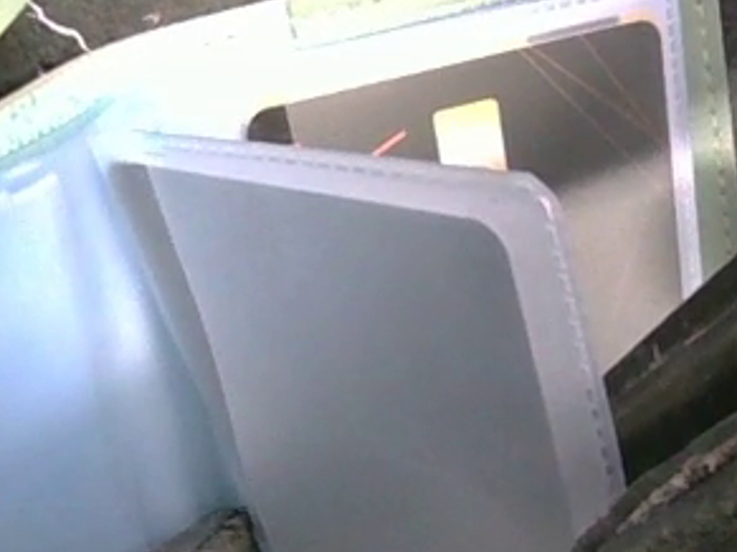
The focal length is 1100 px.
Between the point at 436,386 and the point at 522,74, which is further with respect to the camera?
the point at 522,74

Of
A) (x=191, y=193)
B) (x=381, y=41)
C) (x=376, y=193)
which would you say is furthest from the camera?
(x=381, y=41)

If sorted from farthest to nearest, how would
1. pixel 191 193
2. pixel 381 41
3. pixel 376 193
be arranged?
pixel 381 41
pixel 191 193
pixel 376 193

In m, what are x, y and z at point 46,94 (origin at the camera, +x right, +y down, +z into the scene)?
(-0.032, -0.018, 0.119)

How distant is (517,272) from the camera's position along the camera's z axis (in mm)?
79

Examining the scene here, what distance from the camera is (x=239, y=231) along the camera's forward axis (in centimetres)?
10.5

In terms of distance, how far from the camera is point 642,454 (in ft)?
0.303

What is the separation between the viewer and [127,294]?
11.9 cm

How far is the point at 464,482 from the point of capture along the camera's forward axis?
9.6 centimetres

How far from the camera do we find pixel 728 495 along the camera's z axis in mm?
74

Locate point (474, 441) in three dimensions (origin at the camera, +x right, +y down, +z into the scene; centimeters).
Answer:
(0.9, 1.4, 9.2)

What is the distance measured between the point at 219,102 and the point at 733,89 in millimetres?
74

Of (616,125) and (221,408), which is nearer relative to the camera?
(221,408)

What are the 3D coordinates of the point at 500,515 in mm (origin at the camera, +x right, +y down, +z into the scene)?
(12, 21, 94)

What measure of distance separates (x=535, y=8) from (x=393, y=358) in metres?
0.065

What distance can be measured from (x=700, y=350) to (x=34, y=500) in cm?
7.2

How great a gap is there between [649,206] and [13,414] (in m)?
0.086

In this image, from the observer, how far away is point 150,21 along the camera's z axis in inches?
5.21

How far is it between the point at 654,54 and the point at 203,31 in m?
0.059

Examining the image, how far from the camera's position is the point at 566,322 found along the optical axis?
0.081 meters

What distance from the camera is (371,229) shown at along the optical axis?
0.090 m

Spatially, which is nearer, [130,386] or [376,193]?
[376,193]

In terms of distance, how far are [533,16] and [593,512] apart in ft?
0.247
